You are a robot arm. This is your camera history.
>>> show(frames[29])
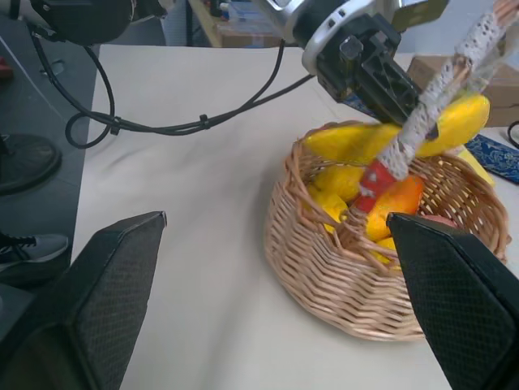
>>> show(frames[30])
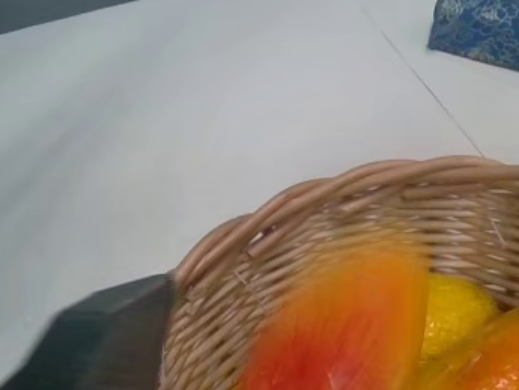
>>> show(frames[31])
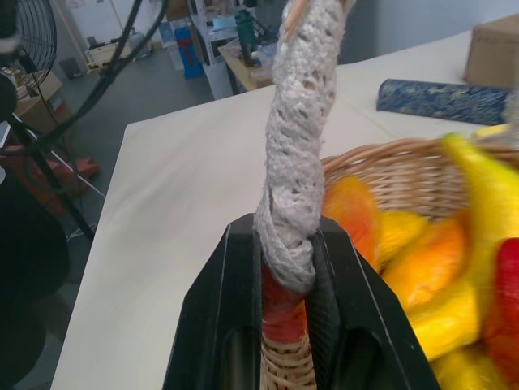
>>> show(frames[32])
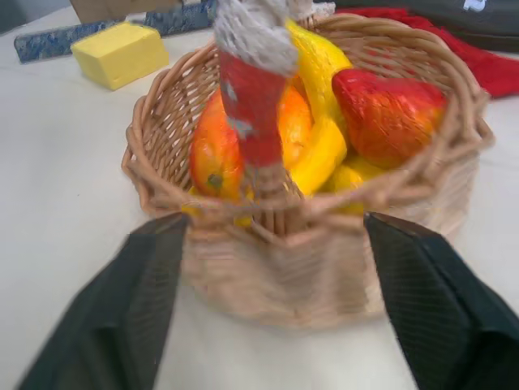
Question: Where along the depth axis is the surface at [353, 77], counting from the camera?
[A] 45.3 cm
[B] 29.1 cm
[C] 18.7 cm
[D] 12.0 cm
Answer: C

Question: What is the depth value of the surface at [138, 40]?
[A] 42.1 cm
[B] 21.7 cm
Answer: A

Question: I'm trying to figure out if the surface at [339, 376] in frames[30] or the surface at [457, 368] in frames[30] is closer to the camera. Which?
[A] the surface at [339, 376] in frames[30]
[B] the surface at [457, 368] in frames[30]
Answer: A

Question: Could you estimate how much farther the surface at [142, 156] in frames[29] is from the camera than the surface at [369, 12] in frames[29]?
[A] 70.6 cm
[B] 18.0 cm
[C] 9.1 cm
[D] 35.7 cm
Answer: B

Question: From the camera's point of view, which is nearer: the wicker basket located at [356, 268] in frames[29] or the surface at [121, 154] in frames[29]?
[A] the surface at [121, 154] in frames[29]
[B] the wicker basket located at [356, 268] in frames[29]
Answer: B

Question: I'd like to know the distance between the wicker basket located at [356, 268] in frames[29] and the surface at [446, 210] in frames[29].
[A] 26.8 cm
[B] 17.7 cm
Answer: B

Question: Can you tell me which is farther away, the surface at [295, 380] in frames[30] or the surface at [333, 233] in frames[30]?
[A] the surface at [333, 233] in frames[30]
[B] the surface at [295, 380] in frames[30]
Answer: A

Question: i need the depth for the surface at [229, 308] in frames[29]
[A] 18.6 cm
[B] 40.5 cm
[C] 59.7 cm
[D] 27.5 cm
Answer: D

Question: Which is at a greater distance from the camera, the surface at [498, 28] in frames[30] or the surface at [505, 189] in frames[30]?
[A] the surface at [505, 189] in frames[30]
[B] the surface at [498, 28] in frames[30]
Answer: B

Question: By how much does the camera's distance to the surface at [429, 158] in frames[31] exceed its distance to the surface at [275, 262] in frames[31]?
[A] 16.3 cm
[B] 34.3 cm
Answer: A

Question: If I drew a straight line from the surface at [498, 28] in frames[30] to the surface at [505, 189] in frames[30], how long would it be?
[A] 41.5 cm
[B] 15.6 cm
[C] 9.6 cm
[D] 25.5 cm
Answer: D

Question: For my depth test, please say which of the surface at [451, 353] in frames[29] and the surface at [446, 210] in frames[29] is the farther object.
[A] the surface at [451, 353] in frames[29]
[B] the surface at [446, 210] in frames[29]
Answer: B

